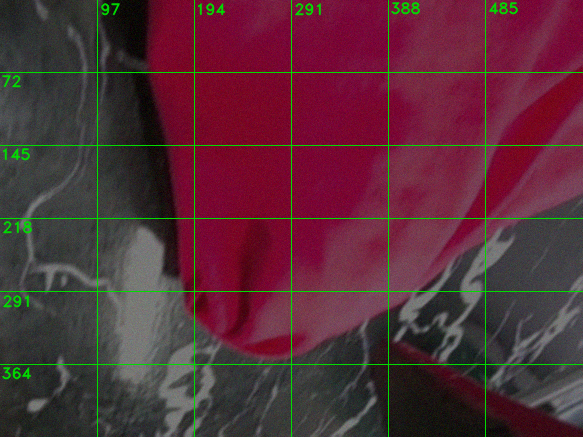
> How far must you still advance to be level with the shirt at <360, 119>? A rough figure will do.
Approximately 5 centimetres.
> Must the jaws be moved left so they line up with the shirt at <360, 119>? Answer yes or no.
no
